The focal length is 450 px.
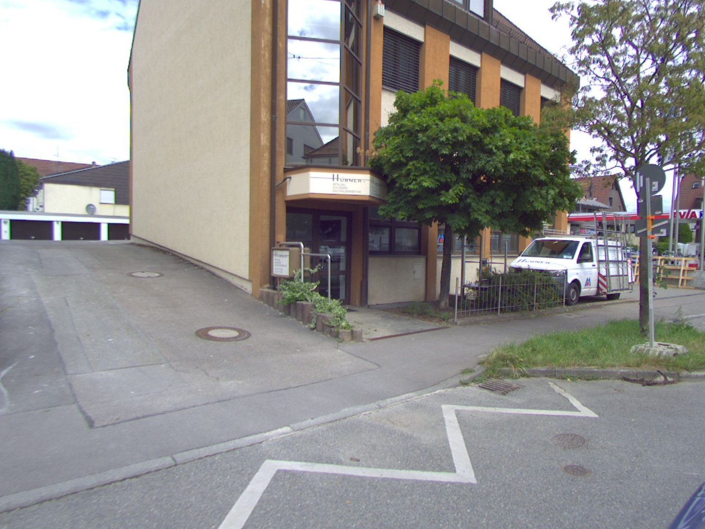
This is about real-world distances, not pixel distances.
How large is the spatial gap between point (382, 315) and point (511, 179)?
12.2 ft

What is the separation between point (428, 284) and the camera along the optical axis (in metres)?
12.0

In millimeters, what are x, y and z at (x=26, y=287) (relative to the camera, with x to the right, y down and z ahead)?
(-5732, 389, 7984)

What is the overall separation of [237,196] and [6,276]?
448cm

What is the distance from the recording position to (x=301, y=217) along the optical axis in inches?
469

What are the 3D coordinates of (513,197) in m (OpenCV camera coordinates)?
(3.03, -1.20, 8.31)

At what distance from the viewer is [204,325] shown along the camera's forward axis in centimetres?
695

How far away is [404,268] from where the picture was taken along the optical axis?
11.5 metres

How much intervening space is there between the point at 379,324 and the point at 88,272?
6424 mm

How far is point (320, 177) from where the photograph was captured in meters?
8.46

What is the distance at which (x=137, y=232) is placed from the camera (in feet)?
54.2

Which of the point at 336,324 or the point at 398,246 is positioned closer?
the point at 336,324

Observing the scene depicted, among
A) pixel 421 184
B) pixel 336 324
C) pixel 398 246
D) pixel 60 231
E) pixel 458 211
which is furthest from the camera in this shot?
pixel 60 231

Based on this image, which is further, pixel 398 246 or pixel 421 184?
pixel 398 246

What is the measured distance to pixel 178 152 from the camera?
504 inches

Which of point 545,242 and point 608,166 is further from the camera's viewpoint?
point 545,242

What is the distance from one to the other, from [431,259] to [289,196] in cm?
470

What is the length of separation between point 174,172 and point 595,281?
12.7 meters

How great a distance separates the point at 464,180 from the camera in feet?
26.6

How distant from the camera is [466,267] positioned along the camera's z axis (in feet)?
43.0

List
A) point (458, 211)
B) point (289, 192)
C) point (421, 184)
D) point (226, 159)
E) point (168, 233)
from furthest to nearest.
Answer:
point (168, 233) → point (226, 159) → point (289, 192) → point (458, 211) → point (421, 184)

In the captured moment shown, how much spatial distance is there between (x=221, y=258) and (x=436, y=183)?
5.43 metres

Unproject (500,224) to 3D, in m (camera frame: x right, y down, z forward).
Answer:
(2.79, -0.73, 8.36)
